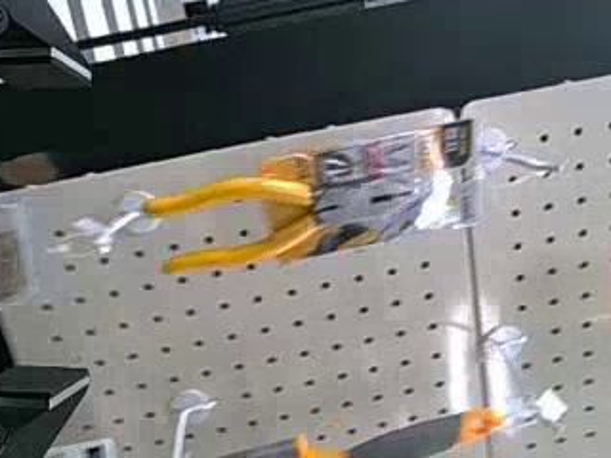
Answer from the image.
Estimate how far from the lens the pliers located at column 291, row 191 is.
239 millimetres.
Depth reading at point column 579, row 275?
366 millimetres.
